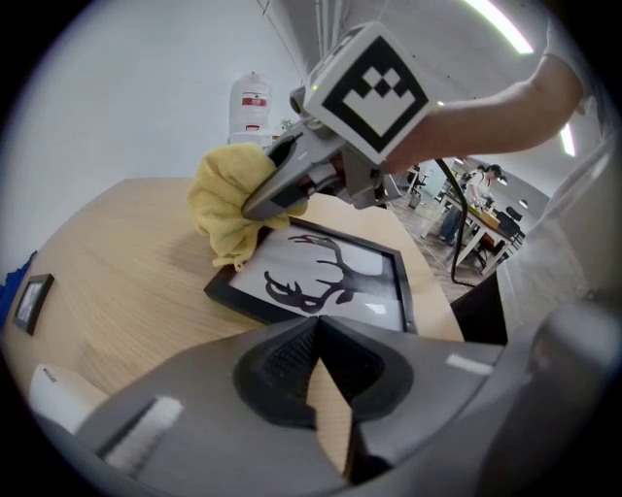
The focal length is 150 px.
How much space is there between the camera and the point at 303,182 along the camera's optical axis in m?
0.116

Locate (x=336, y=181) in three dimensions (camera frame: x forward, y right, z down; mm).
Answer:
(117, 22, -58)

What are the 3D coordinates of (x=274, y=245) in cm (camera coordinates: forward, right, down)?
(18.0, -4.6, -0.4)

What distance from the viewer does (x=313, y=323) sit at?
10.3 cm

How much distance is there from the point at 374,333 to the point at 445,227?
3093 millimetres

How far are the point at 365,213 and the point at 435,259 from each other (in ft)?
6.611

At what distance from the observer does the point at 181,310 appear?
0.105 meters

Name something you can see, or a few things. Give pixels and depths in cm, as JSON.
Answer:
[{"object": "cloth", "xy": [228, 199], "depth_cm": 12.9}]

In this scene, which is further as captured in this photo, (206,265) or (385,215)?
(385,215)

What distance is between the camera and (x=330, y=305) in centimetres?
13.5

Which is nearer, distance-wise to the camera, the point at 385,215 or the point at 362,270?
the point at 362,270

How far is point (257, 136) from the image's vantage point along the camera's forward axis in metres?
0.894

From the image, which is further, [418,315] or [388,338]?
[418,315]

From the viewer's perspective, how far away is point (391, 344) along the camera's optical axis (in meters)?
0.060

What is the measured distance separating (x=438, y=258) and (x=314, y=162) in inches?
91.85

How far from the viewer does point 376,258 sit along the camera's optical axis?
192 millimetres

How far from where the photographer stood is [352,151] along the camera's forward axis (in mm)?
81

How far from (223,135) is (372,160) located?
50.52 inches
